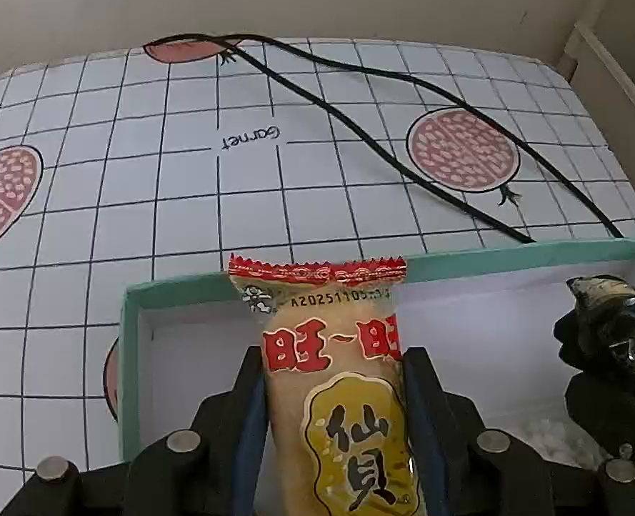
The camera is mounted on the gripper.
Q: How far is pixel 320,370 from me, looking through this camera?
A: 11.1 centimetres
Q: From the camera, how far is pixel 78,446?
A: 13.6 centimetres
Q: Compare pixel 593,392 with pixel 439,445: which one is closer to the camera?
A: pixel 439,445
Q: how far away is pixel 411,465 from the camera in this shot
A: 10.4 centimetres
